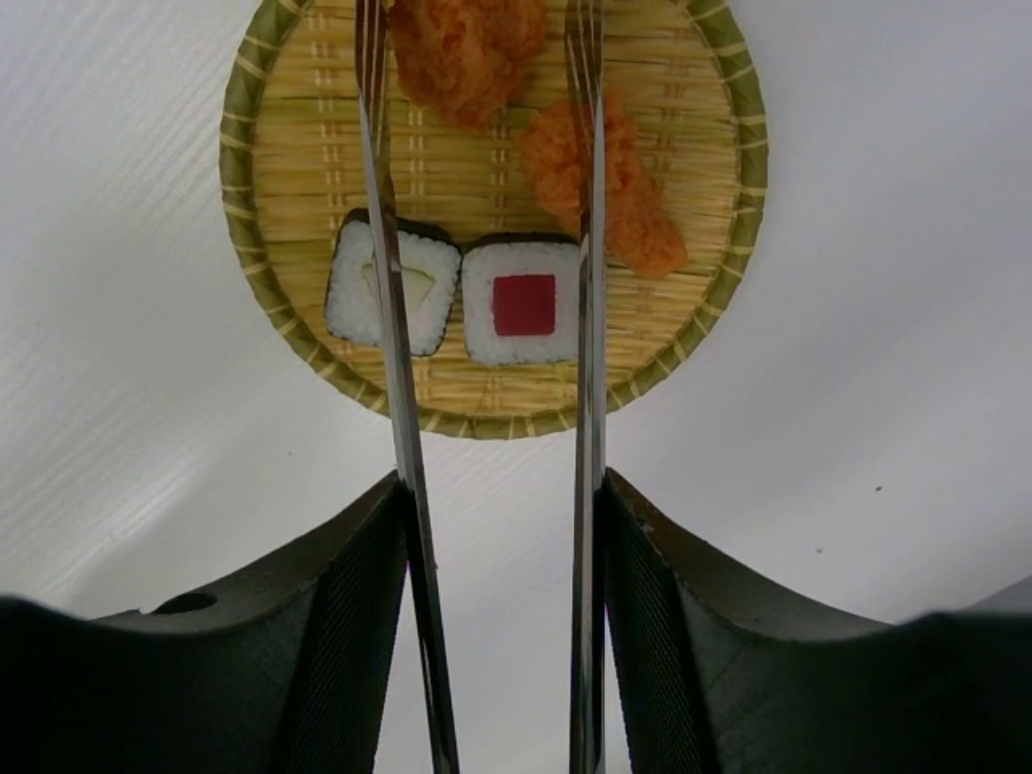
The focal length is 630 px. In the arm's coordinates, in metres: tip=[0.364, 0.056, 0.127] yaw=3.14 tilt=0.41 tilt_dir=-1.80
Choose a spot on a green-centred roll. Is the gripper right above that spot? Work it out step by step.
Green-centred roll: pixel (423, 291)
Spot straight below the gripper: (481, 350)
Gap right in the picture ≈ -0.019 m
Gap up in the picture ≈ 0.021 m
Picture right, in the arm's axes = (cos(yaw), sin(yaw)) = (cos(3.14), sin(3.14)) = (-1.000, 0.002)
Picture up, in the arm's axes = (-sin(yaw), cos(yaw)) = (-0.002, -1.000)
Move = gap right × picture right + gap up × picture up = -0.019 × (-1.000, 0.002) + 0.021 × (-0.002, -1.000) = (0.019, -0.021) m
Goal = tip + move = (0.364, 0.056) + (0.019, -0.021) = (0.383, 0.035) m
Length of the move = √(0.019² + (-0.021)²) = 0.028 m
Lined up (within 0.02 m)? 0.028 ≥ 0.02, so no
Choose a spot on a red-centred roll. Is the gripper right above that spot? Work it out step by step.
Red-centred roll: pixel (521, 303)
Spot straight below the gripper: (481, 350)
Gap right in the picture ≈ 0.014 m
Gap up in the picture ≈ 0.016 m
Picture right, in the arm's axes = (cos(yaw), sin(yaw)) = (cos(3.14), sin(3.14)) = (-1.000, 0.002)
Picture up, in the arm's axes = (-sin(yaw), cos(yaw)) = (-0.002, -1.000)
Move = gap right × picture right + gap up × picture up = 0.014 × (-1.000, 0.002) + 0.016 × (-0.002, -1.000) = (-0.014, -0.016) m
Goal = tip + move = (0.364, 0.056) + (-0.014, -0.016) = (0.350, 0.040) m
Length of the move = √((-0.014)² + (-0.016)²) = 0.021 m
Lined up (within 0.02 m)? 0.021 ≥ 0.02, so no
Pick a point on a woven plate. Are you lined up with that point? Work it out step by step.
Woven plate: pixel (239, 162)
Spot straight below the gripper: (481, 350)
Gap right in the picture ≈ -0.074 m
Gap up in the picture ≈ 0.060 m
Picture right, in the arm's axes = (cos(yaw), sin(yaw)) = (cos(3.14), sin(3.14)) = (-1.000, 0.002)
Picture up, in the arm's axes = (-sin(yaw), cos(yaw)) = (-0.002, -1.000)
Move = gap right × picture right + gap up × picture up = -0.074 × (-1.000, 0.002) + 0.060 × (-0.002, -1.000) = (0.074, -0.060) m
Goal = tip + move = (0.364, 0.056) + (0.074, -0.060) = (0.438, -0.004) m
Length of the move = √(0.074² + (-0.060)²) = 0.095 m
Lined up (within 0.02 m)? 0.095 ≥ 0.02, so no
